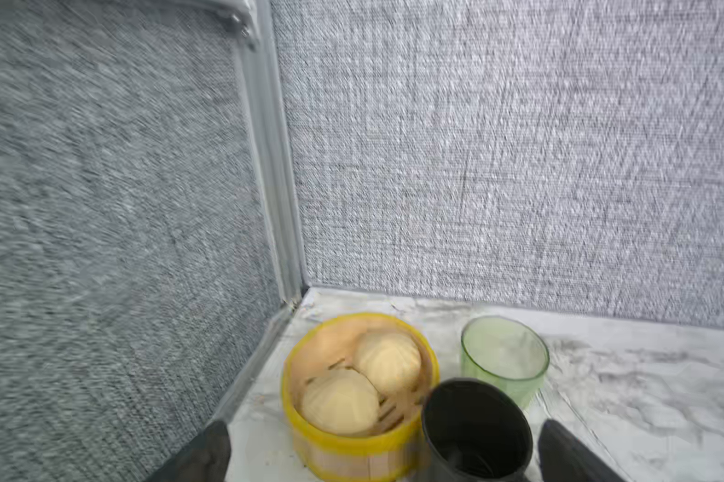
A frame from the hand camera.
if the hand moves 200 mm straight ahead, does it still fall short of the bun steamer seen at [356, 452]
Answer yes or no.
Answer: no
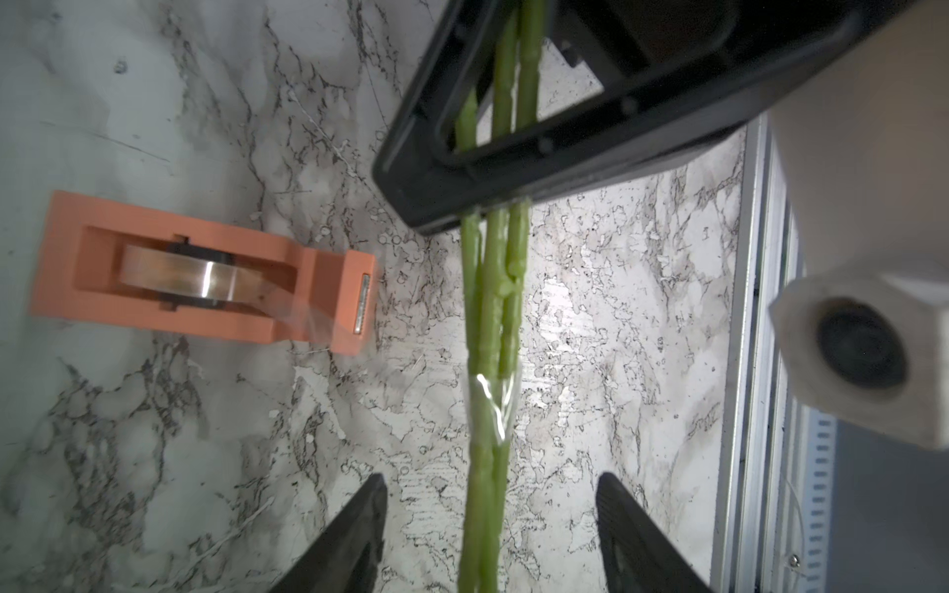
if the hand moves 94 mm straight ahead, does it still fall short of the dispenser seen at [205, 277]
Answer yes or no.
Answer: no
